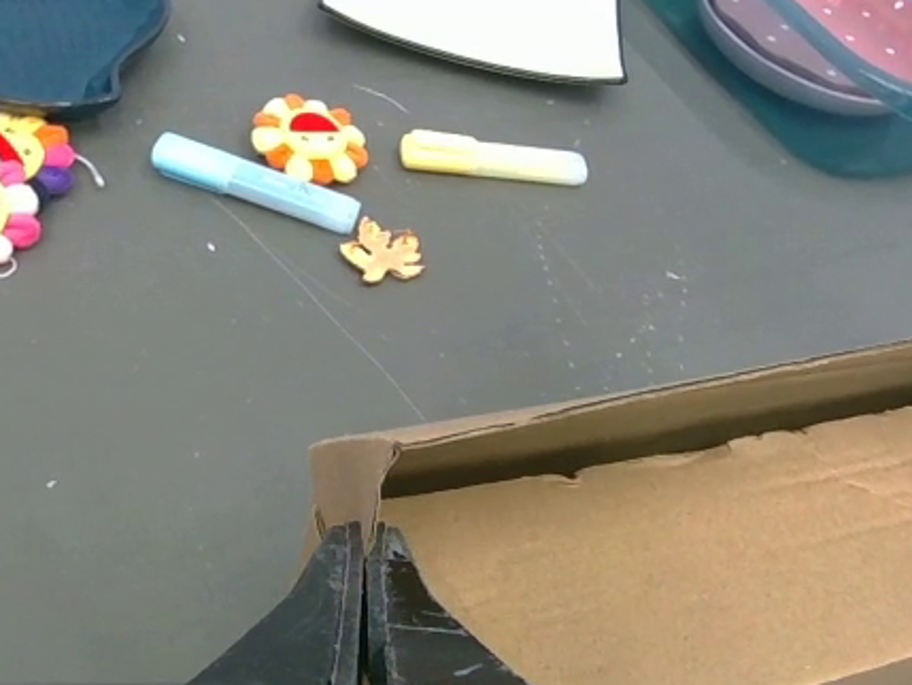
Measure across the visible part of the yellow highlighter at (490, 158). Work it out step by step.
True span ≈ 12.0 cm
Edge pixels: (400, 147), (587, 170)
Apparent span = √((587 - 400)² + (170 - 147)²) = 188 px
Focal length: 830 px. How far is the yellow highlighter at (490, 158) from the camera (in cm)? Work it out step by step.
Depth = focal length · true span / apparent span = 830 · 12.0 / 188 = 53.0 cm
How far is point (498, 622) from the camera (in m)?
0.163
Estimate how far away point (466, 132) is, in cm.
53.6
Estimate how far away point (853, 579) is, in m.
0.180
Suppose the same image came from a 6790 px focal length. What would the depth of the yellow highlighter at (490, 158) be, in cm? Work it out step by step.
Depth = focal length · true span / apparent span = 6790 · 12.0 / 188 = 433.4 cm
